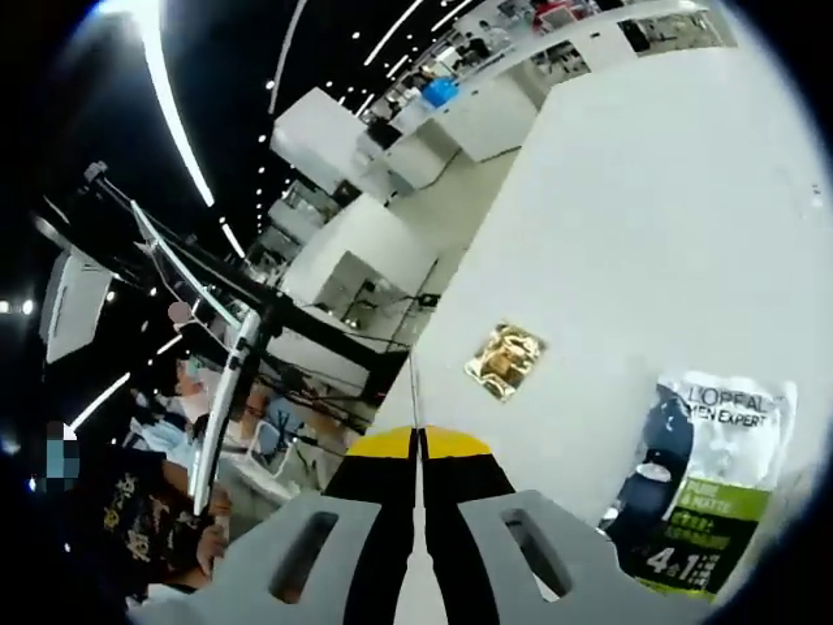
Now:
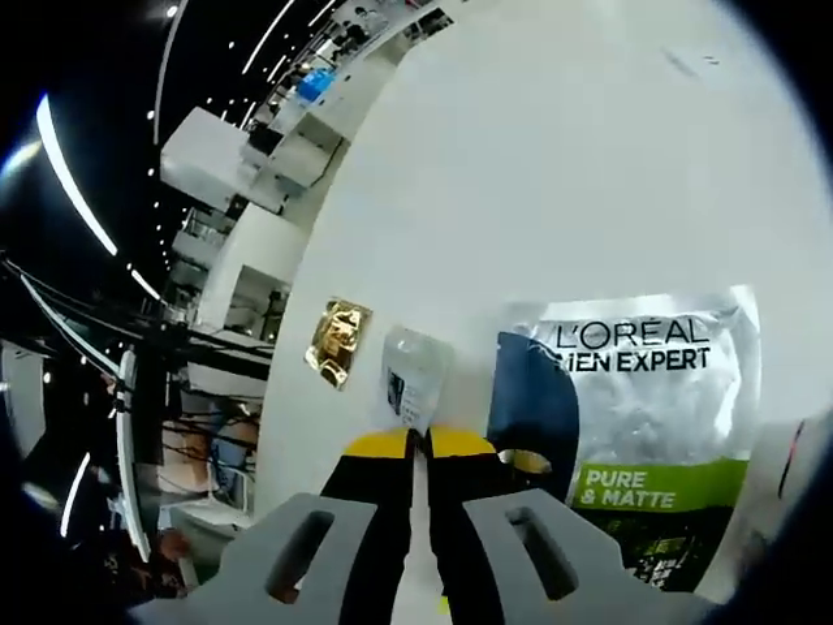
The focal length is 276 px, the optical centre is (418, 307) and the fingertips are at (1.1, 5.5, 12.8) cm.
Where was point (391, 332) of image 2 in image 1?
[561, 364]
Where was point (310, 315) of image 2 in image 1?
[470, 328]
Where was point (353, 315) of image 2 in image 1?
[528, 343]
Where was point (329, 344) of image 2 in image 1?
[498, 362]
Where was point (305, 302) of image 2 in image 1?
[458, 315]
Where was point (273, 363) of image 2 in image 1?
[416, 364]
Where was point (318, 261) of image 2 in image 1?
[477, 277]
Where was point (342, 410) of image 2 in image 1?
[504, 421]
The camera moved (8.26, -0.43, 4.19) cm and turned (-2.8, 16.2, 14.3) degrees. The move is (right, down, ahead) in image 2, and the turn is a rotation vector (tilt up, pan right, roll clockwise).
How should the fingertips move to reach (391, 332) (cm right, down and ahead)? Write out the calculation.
Match in image 1: (561, 364)
Lens distortion: too large to triangulate
Estimated depth ≈ 17.3 cm
Right of the camera = (x - centre x) · depth / focal length = (391 - 418) · 17.3 / 276 = -1.7 cm
Down from the camera = (y - centre y) · depth / focal length = (332 - 307) · 17.3 / 276 = 1.6 cm
Offset = (right, down, depth) - fingertips = (-1.7, 1.6, 17.3) - (1.1, 5.5, 12.8) = (-2.8, -3.9, 4.5) cm
Between the fingers? no
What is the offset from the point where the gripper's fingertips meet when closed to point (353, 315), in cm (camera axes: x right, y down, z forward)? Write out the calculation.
Match in image 1: (528, 343)
Lens distortion: too large to triangulate
Estimated depth ≈ 20.9 cm
Right of the camera ≈ -5.1 cm
Down from the camera ≈ 0.6 cm
Offset = (right, down, depth) - fingertips = (-5.1, 0.6, 20.9) - (1.1, 5.5, 12.8) = (-6.2, -4.9, 8.1) cm
Between the fingers? no
